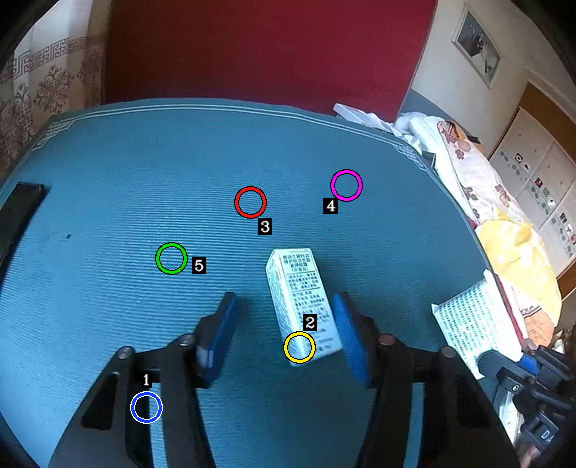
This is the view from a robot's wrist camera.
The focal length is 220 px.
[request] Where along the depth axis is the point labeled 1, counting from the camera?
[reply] Around 4.7 cm.
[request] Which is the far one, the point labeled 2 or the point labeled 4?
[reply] The point labeled 4.
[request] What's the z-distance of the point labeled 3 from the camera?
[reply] Around 17.3 cm.
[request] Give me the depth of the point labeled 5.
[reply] Around 12.6 cm.
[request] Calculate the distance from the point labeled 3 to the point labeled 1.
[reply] Around 15.4 cm.
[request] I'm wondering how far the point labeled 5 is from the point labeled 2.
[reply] Around 9.2 cm.
